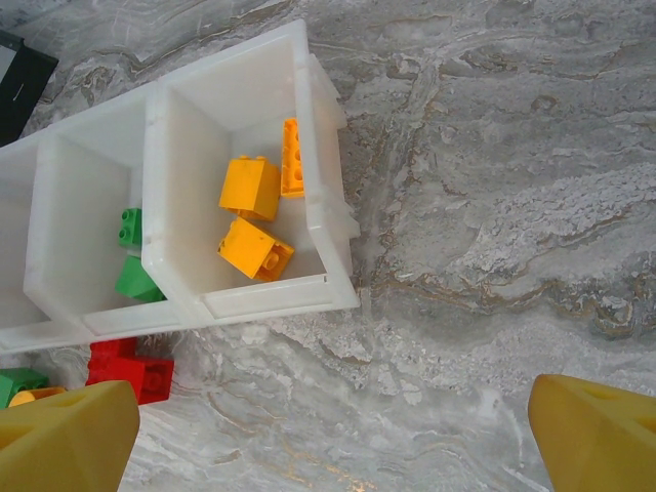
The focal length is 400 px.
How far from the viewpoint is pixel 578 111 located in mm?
252

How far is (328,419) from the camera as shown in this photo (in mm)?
273

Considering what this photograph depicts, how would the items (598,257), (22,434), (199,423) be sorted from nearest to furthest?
(22,434), (598,257), (199,423)

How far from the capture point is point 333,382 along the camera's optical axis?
0.28m

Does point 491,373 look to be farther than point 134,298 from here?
No

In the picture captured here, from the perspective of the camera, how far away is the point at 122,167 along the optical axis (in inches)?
15.16

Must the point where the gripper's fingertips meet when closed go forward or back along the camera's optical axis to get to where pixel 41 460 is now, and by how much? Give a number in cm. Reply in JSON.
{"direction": "back", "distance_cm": 2.8}

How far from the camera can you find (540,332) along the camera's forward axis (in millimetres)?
235

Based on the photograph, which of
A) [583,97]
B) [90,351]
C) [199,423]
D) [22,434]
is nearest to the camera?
[22,434]

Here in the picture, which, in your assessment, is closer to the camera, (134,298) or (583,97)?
(583,97)

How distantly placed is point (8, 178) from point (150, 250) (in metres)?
0.22

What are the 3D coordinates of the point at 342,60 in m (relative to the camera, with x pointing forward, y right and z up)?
(0.329, 0.011, 0.153)

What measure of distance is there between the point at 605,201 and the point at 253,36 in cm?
32.2

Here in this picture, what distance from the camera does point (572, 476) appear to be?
0.259 ft

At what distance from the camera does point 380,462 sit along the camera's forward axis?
0.25 metres

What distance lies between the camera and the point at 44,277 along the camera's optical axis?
0.30 m

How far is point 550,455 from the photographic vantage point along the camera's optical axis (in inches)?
3.39

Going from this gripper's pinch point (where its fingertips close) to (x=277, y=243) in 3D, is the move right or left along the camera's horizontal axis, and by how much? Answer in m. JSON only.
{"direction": "left", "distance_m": 0.039}

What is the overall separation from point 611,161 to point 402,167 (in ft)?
0.42

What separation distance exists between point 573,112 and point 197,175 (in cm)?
26.3

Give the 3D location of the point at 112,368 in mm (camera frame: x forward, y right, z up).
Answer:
(318, -174, -98)

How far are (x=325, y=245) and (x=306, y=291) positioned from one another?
1.58 inches

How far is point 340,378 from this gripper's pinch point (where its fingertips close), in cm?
19.1

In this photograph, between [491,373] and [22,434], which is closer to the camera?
[22,434]

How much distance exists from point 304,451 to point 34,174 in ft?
1.11

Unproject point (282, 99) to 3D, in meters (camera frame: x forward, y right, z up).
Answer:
(0.313, -0.037, 0.115)

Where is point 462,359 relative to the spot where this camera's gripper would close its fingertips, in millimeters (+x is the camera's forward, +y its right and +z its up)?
(155, 82, -35)
